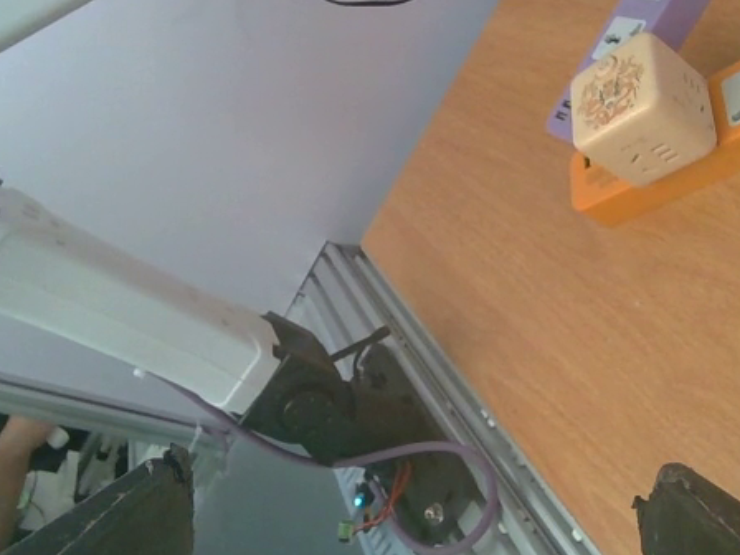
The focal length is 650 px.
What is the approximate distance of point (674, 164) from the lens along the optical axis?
0.349m

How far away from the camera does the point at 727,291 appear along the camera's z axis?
0.344m

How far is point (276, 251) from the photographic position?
77.8 cm

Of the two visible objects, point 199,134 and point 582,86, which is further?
point 199,134

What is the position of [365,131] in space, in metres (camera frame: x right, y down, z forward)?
(-0.004, -0.167, 0.742)

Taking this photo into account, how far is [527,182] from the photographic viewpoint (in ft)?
1.714

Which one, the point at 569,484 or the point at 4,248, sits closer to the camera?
the point at 4,248

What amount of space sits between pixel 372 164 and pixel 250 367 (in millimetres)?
389

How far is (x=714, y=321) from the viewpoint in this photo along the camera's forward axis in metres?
0.346

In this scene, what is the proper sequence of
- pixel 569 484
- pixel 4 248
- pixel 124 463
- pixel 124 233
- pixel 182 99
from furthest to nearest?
pixel 124 463
pixel 124 233
pixel 182 99
pixel 569 484
pixel 4 248

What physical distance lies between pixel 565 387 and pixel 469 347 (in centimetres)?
10.7

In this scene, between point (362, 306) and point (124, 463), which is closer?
point (362, 306)

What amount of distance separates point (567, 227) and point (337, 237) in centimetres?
37.4

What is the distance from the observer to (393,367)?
22.61 inches

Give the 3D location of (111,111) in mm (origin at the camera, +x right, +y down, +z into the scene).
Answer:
(-255, -165, 655)

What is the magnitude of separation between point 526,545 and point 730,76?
305 millimetres

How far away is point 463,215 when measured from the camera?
58.3 centimetres

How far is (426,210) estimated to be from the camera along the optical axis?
0.638m

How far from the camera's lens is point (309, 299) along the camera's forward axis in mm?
780

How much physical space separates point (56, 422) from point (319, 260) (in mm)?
351

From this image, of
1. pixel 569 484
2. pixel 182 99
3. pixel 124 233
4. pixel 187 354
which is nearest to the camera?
pixel 569 484

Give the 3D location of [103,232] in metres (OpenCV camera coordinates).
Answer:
(-0.282, -0.049, 0.706)

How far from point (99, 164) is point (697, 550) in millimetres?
691
